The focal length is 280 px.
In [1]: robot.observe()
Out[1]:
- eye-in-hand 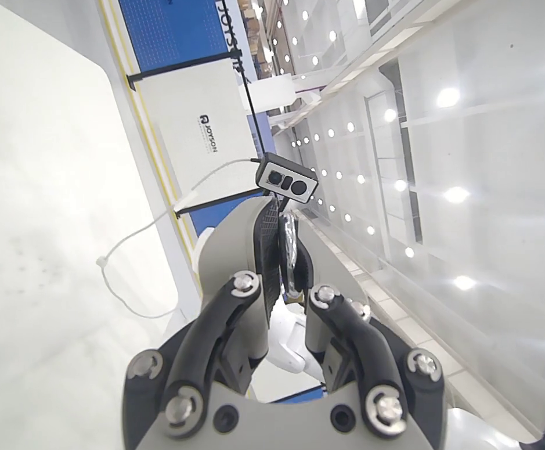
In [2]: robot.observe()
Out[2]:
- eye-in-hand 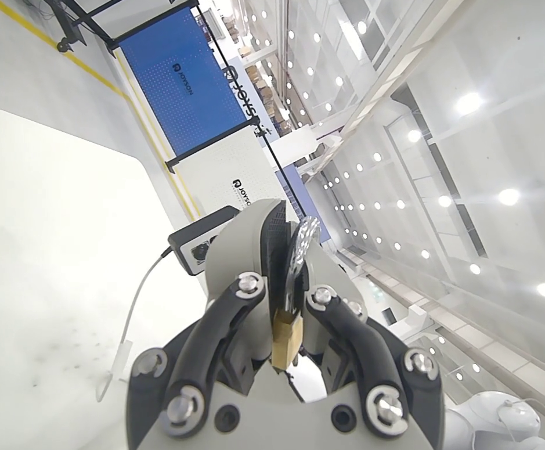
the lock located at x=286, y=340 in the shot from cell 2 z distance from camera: 0.12 meters
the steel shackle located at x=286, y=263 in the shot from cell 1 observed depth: 0.11 meters
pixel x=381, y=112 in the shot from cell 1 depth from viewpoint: 5.46 meters
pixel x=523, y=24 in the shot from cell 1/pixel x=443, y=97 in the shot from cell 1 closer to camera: pixel x=523, y=24 in the shot from cell 1
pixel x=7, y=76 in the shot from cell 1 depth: 0.33 meters
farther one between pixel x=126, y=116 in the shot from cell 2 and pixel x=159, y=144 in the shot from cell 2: pixel x=159, y=144 in the shot from cell 2
